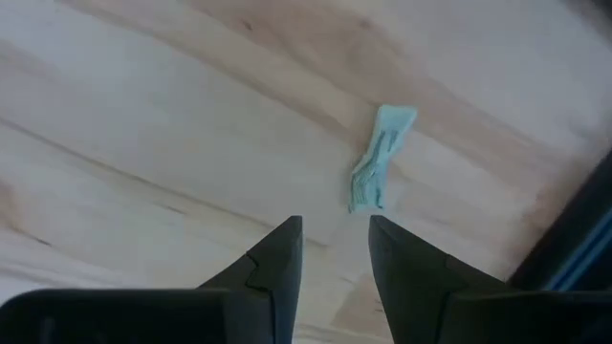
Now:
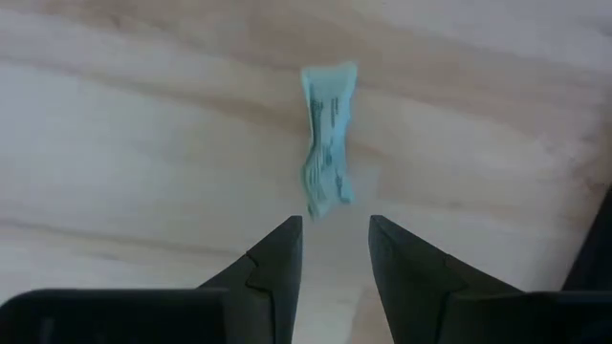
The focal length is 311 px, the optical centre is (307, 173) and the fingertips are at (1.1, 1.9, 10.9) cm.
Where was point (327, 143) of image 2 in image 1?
[380, 162]
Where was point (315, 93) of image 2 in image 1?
[383, 124]
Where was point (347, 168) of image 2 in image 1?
[385, 183]
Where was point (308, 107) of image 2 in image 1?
[375, 133]
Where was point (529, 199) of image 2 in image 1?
[492, 230]
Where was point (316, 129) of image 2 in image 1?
[376, 151]
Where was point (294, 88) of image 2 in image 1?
[365, 114]
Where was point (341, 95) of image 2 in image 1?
[400, 129]
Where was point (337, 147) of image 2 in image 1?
[383, 166]
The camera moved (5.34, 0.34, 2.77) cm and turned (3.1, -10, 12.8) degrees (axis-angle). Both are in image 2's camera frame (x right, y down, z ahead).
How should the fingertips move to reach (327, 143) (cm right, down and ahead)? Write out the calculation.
Match in image 1: (380, 162)
Lens distortion: small
With the camera's turn undone = (380, 162) rotated by (-3.1, 10, -12.8) degrees = (437, 156)
Disparity in x = 437 - 327 = 110 px
Pixels from centre = 437 - 307 = 130 px
Depth = (focal length × move right - pixels from centre × move ahead) / disparity = (311 × 5.34 - 130 × 2.77) / 110 = (1660.74 - 360.1) / 110 = 1300.64 / 110 = 11.8 cm
Right of the camera = (x - centre x) × depth / focal length = (327 - 307) × 11.8 / 311 = 0.8 cm
Down from the camera = (y - centre y) × depth / focal length = (143 - 173) × 11.8 / 311 = -1.1 cm
From the fingertips = (right, down, depth) - fingertips = (0.8, -1.1, 11.8) - (1.1, 1.9, 10.9) = (-0.3, -3.0, 0.9) cm
Is that point where the fingertips would close? no
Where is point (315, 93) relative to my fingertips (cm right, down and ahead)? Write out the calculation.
Match in image 1: (383, 124)
Lens distortion: small
With the camera's turn undone = (383, 124) rotated by (-3.1, 10, -12.8) degrees = (430, 116)
Disparity in x = 430 - 315 = 115 px
Pixels from centre = 430 - 307 = 123 px
Depth = (focal length × move right - pixels from centre × move ahead) / disparity = (311 × 5.34 - 123 × 2.77) / 115 = (1660.74 - 340.71) / 115 = 1320.03 / 115 = 11.5 cm
Right of the camera = (x - centre x) × depth / focal length = (315 - 307) × 11.5 / 311 = 0.3 cm
Down from the camera = (y - centre y) × depth / focal length = (93 - 173) × 11.5 / 311 = -3.0 cm
From the fingertips = (right, down, depth) - fingertips = (0.3, -3.0, 11.5) - (1.1, 1.9, 10.9) = (-0.8, -4.9, 0.6) cm
Is that point where the fingertips would close? no
